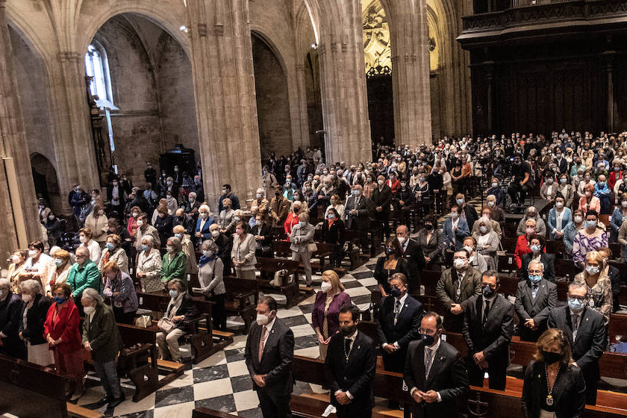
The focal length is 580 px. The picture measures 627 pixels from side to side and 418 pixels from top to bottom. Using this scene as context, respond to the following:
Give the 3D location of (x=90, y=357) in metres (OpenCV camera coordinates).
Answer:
(-2.57, 1.74, 7.01)

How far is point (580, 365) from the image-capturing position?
15.4ft

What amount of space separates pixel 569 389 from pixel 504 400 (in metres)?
1.16

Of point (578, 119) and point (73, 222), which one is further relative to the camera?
point (578, 119)

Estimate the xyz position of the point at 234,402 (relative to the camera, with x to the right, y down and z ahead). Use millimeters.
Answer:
(-886, 2220, 6716)

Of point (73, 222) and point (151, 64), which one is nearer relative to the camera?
point (73, 222)

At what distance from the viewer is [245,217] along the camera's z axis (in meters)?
11.6

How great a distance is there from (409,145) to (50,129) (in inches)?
584

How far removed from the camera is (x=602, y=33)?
77.8 feet

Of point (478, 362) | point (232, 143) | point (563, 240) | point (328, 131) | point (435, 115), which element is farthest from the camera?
point (435, 115)

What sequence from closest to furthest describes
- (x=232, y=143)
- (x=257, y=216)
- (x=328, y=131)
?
(x=257, y=216)
(x=232, y=143)
(x=328, y=131)

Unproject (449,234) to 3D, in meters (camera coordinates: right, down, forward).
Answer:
(2.27, 0.43, 9.46)

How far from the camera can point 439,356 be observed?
4.48m

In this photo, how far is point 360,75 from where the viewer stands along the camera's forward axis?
21873mm

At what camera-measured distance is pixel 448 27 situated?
3144 cm

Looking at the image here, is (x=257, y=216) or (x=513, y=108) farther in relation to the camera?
(x=513, y=108)

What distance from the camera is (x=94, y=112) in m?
24.0

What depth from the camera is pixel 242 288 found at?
352 inches

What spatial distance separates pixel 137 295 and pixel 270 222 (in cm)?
470

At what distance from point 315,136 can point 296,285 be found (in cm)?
2288

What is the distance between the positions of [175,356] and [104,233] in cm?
471

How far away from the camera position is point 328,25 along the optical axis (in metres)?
21.1

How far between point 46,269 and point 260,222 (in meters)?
4.04
